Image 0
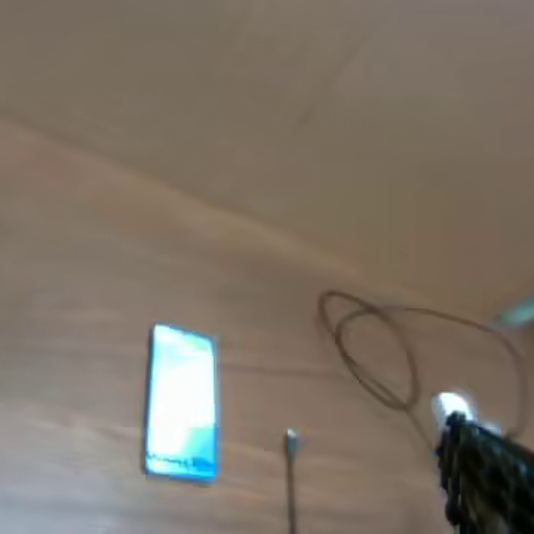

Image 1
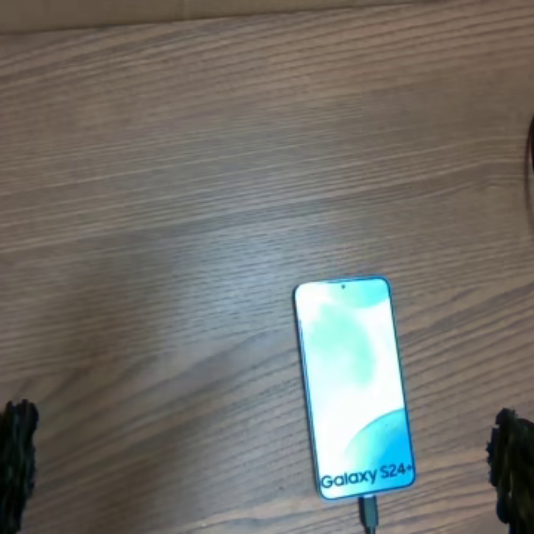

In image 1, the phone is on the right.
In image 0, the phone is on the left.
